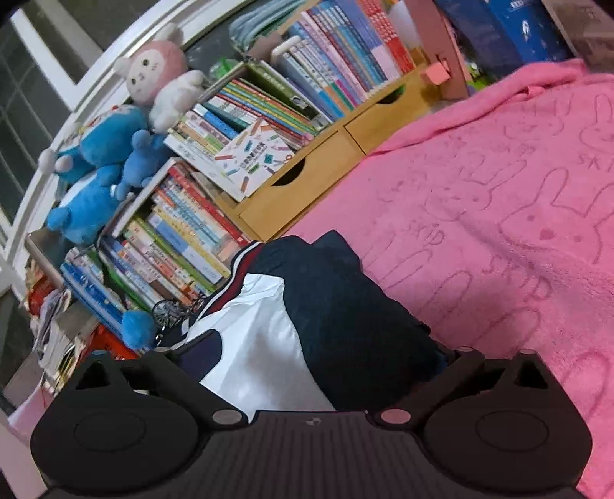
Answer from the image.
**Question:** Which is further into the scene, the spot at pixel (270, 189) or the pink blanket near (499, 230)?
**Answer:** the spot at pixel (270, 189)

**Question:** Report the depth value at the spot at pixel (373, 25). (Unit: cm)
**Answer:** approx. 41.1 cm

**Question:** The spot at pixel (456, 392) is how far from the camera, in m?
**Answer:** approx. 0.066 m

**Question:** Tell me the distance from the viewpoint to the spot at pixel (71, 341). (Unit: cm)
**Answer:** approx. 40.1 cm

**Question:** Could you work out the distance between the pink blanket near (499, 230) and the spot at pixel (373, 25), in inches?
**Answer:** approx. 20.4 in

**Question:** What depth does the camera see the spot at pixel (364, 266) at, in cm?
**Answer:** approx. 24.2 cm

